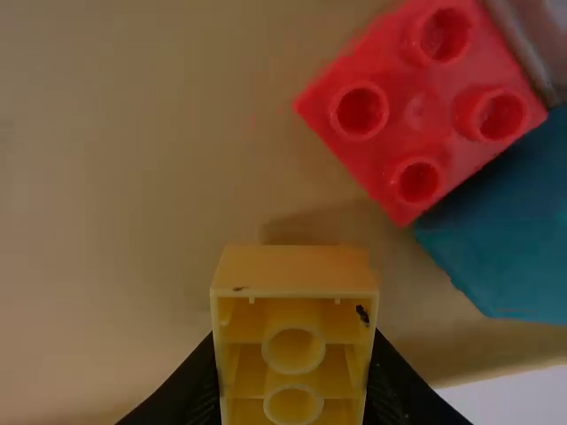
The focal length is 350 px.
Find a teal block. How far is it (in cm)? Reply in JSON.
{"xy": [505, 230], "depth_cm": 6.2}
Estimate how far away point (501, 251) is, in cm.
6.6
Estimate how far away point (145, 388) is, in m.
0.111
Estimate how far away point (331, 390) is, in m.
0.075
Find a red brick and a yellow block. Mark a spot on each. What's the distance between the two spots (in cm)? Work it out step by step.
Red brick: pixel (425, 106), depth ≈ 5.7 cm
Yellow block: pixel (294, 275), depth ≈ 7.0 cm
Difference across the image ≈ 3.7 cm
Depth difference = 7.0 − 5.7 = 1.3 cm
Distance = √(difference across the image² + depth difference²) = √(3.7² + 1.3²) = 3.9 cm
